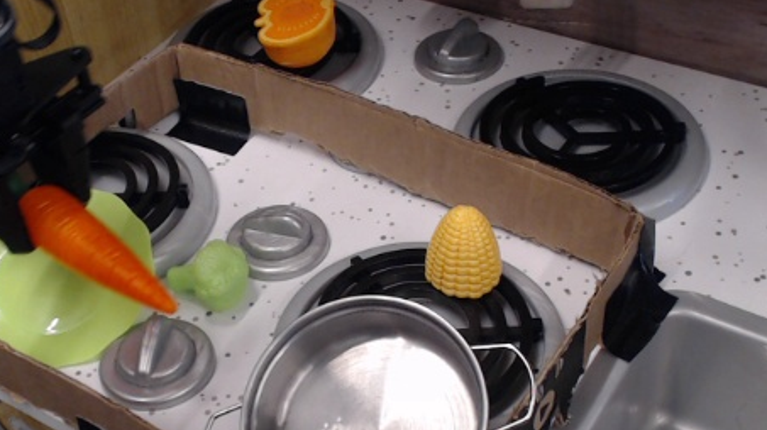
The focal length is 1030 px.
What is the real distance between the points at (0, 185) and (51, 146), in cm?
3.6
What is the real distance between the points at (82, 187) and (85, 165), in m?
0.01
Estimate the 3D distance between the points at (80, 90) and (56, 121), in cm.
2.4
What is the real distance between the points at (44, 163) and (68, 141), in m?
0.03
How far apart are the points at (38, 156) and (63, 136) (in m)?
0.03
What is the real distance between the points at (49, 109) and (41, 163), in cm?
3.8
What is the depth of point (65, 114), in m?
0.45
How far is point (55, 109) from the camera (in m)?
0.45
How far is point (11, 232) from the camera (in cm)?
44.9
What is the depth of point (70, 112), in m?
0.45
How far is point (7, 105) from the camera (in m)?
0.42
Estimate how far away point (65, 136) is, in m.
0.45
